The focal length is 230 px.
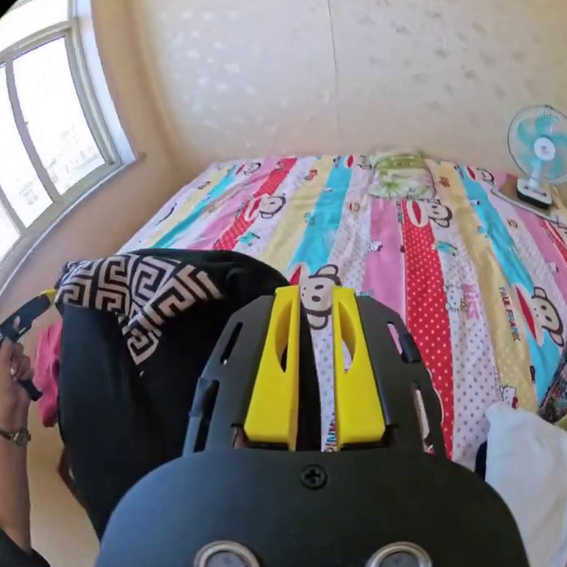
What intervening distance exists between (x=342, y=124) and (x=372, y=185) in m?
0.466

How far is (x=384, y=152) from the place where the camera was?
3.268 ft

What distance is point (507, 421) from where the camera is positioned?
0.655 ft

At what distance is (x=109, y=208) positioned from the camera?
129.3 centimetres

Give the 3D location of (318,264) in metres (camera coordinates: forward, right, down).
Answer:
(0.662, 0.098, -0.054)

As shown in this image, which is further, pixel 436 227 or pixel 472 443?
pixel 436 227

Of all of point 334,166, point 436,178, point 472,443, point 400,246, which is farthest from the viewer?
point 334,166

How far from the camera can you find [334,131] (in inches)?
44.35

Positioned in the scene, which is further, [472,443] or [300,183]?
[300,183]

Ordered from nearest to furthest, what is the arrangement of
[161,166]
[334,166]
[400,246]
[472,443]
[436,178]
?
[472,443], [400,246], [436,178], [334,166], [161,166]

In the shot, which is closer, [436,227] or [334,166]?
[436,227]

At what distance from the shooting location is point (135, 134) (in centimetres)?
130.3

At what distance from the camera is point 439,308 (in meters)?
0.465

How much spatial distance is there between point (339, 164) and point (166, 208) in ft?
3.223

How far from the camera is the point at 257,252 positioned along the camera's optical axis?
2.478 ft

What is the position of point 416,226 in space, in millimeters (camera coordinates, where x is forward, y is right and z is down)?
(684, 438, -197)

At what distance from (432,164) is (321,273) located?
93.4 cm

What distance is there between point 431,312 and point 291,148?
1.259 metres

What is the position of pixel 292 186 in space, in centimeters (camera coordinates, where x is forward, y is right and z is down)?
(104.3, 3.3, -45.5)

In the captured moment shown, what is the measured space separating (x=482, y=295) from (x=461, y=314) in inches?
3.75

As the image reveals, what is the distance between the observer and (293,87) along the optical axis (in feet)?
3.354

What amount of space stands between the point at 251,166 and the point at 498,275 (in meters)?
1.374

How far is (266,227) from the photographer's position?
849 millimetres
